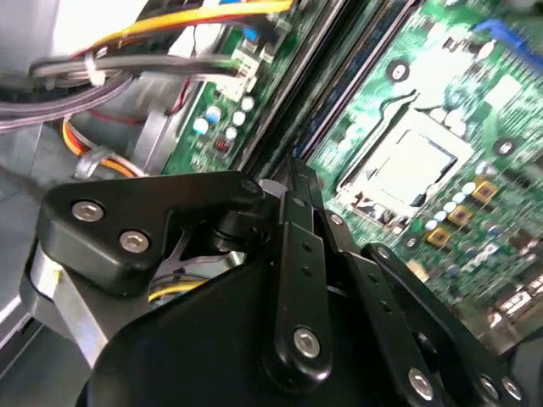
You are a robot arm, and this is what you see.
Q1. Could you check which is nearer to the camera, pixel 92,269 or the motherboard at pixel 441,136?
A1. pixel 92,269

Q2. Which is the more faraway one, pixel 331,37 or pixel 118,189?
A2. pixel 331,37

Q3. Who's farther from the camera here, pixel 169,204 or pixel 371,235?
A3. pixel 371,235

Q4. What depth does the camera see pixel 520,359 at?
A4. 7.1 inches

